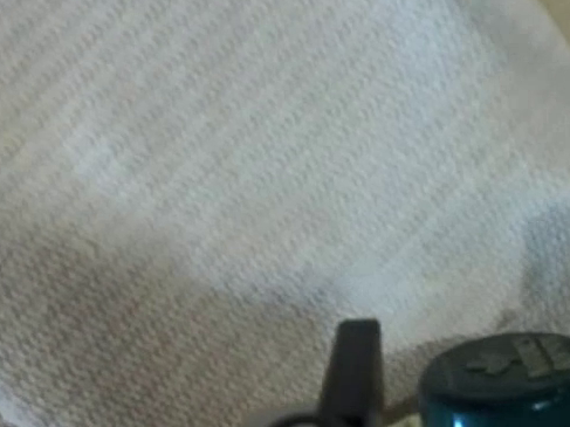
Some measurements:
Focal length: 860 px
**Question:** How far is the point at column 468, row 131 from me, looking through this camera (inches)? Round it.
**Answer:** Somewhere near 9in.

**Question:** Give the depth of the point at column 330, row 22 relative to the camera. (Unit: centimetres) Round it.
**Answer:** Depth: 23cm.

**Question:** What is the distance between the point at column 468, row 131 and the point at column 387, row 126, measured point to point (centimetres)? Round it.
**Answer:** Just about 2cm.

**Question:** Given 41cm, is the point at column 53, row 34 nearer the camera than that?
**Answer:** Yes.

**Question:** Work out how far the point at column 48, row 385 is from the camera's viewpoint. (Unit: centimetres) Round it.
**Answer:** 24cm.

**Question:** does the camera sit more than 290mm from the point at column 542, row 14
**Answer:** No.

